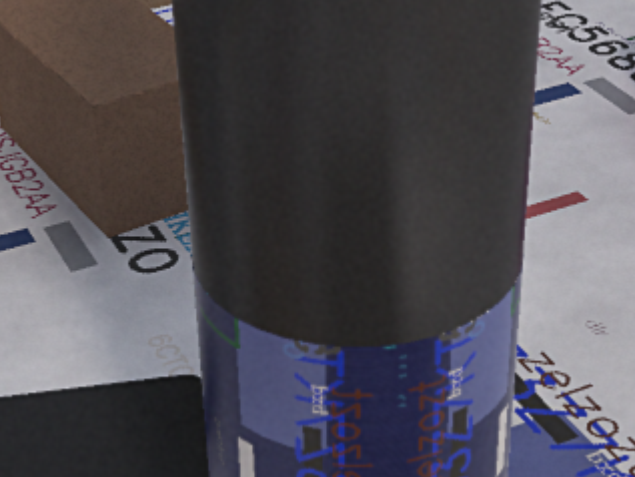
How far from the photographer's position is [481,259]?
35.8 centimetres

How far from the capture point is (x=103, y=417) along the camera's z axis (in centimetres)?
56.4

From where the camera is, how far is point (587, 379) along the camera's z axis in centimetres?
59.1

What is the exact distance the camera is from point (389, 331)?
1.171ft

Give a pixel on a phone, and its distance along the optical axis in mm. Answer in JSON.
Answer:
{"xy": [17, 461], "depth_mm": 544}

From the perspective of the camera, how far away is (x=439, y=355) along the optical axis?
0.366 meters

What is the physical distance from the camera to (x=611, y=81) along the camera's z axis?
0.802m

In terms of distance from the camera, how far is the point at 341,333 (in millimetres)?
357

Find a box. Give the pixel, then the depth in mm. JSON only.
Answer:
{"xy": [93, 99], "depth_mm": 650}

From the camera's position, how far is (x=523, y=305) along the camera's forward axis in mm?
633
